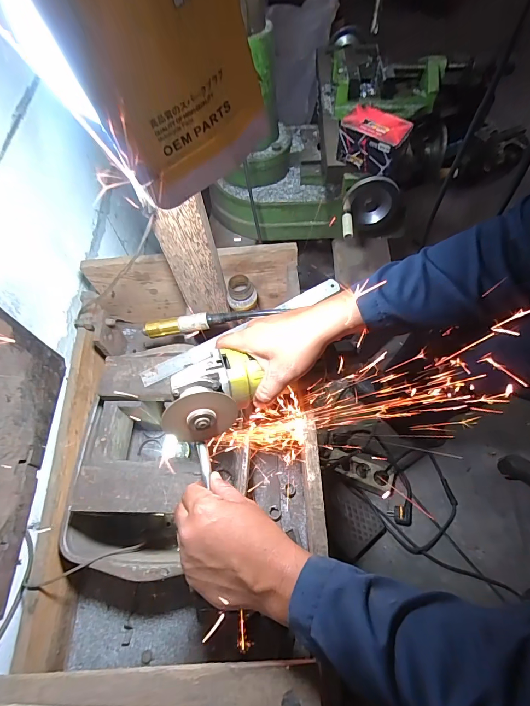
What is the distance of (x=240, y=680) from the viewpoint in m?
0.285

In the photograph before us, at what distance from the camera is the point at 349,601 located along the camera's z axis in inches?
9.39

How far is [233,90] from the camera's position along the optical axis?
168 mm

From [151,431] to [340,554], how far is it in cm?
48.3

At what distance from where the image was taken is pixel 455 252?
0.369 meters

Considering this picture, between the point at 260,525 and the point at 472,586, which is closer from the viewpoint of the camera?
the point at 260,525

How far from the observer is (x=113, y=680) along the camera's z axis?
0.297 metres

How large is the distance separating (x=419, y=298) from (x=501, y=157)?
4.226 ft

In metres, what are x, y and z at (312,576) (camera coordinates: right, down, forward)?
(0.039, 0.180, 0.258)

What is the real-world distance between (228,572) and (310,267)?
106.8cm

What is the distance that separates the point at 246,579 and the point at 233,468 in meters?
0.285

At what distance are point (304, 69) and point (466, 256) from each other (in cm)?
104.3

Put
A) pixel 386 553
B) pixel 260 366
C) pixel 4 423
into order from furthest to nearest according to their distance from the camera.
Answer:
1. pixel 386 553
2. pixel 4 423
3. pixel 260 366

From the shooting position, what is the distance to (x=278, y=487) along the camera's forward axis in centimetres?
53.9

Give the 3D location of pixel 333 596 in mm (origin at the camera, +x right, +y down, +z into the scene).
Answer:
(53, 186, 243)

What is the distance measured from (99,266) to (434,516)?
881 mm

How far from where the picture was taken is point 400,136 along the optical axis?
588mm

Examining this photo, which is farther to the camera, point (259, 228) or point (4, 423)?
point (259, 228)

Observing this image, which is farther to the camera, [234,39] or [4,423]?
[4,423]

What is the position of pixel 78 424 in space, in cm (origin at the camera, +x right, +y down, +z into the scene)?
(-28.7, 11.6, 54.1)

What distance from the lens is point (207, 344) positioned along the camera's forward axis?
0.518m

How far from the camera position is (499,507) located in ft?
2.543

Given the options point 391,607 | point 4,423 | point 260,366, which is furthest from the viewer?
point 4,423
